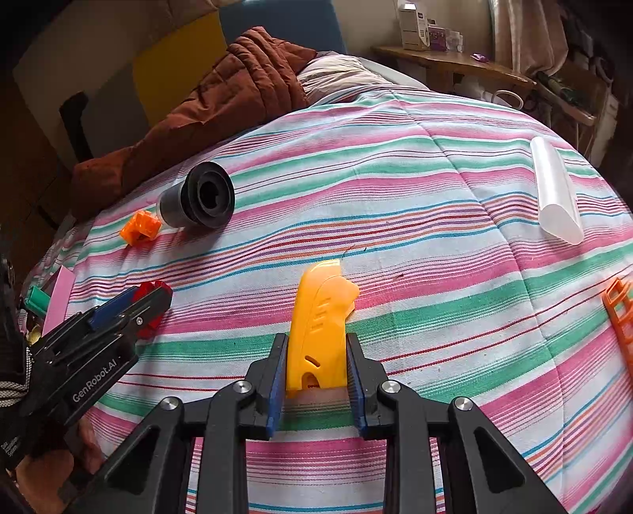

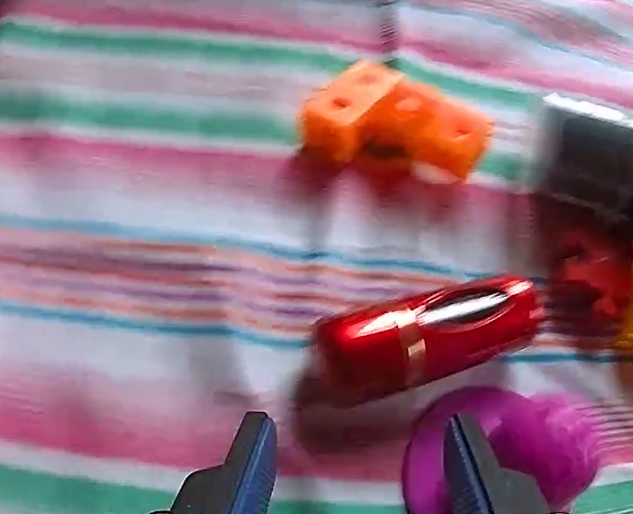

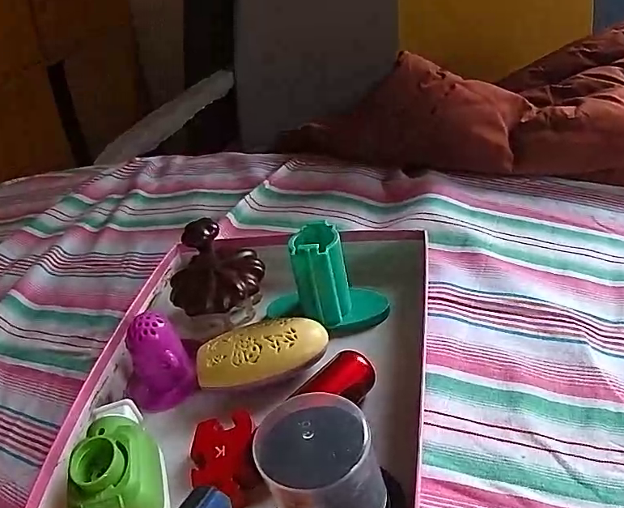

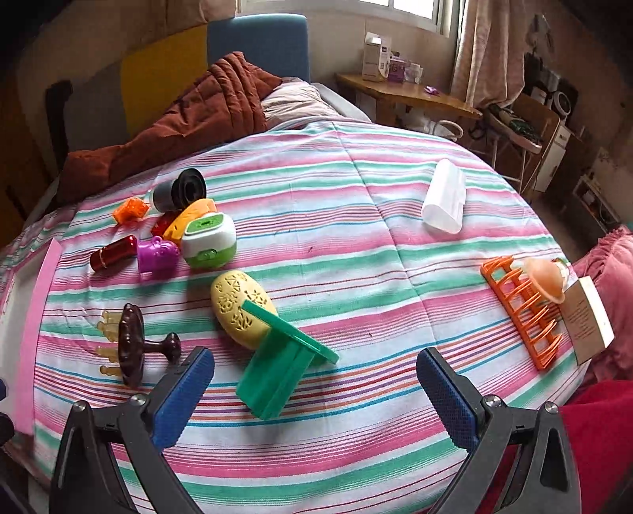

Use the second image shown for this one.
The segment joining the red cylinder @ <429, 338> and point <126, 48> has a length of 17cm.
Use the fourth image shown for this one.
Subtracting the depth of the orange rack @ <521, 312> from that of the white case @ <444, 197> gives 7cm.
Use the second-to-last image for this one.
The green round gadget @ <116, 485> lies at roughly 19cm from the camera.
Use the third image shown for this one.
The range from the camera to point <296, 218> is 42cm.
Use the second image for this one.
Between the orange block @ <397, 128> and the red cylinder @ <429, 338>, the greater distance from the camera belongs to the orange block.
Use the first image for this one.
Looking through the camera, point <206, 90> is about 30cm away.
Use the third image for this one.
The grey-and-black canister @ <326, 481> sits 15cm from the camera.
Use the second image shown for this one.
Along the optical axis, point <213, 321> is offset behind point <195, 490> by 6cm.
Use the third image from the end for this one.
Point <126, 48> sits 21cm from the camera.
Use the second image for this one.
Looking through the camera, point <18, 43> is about 20cm away.
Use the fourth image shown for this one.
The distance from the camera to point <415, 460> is 12cm.
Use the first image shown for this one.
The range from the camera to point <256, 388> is 8cm.
